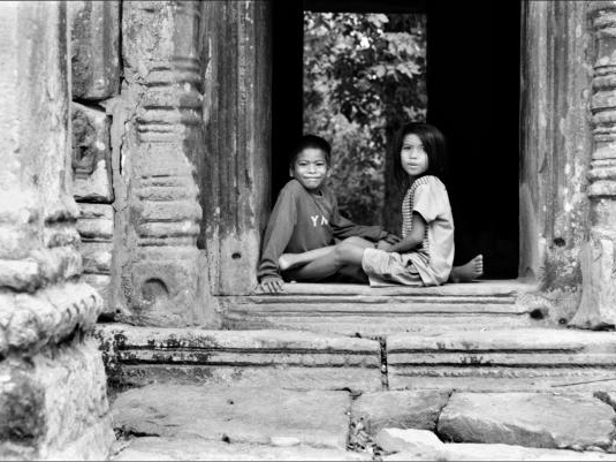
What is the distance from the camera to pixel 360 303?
499 cm

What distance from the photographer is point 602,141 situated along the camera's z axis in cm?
469

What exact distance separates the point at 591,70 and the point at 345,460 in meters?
2.28

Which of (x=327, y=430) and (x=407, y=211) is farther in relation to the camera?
(x=407, y=211)

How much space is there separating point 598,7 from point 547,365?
1.67m

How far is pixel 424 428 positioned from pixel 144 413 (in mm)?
1155

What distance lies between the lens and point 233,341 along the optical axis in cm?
454

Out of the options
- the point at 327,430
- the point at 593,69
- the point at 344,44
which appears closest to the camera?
the point at 327,430

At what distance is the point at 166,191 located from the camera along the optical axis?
4.78 meters

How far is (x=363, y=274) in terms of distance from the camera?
5.43 meters

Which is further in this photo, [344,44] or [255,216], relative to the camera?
[344,44]

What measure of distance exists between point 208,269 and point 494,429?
5.58 ft

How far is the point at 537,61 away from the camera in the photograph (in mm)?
4878

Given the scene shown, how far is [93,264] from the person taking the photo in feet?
15.6

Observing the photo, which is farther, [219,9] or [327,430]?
[219,9]

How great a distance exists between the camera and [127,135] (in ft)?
15.8

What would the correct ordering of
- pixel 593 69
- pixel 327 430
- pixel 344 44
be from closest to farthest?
pixel 327 430 < pixel 593 69 < pixel 344 44

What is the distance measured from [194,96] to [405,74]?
663cm

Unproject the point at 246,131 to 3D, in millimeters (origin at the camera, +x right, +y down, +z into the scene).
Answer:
(-299, -486, 4992)

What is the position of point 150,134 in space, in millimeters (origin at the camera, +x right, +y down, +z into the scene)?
(-742, -455, 4794)

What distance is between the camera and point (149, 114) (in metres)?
4.78

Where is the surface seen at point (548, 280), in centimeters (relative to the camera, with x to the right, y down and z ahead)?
(116, 24, 490)

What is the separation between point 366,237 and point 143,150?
1.74 metres
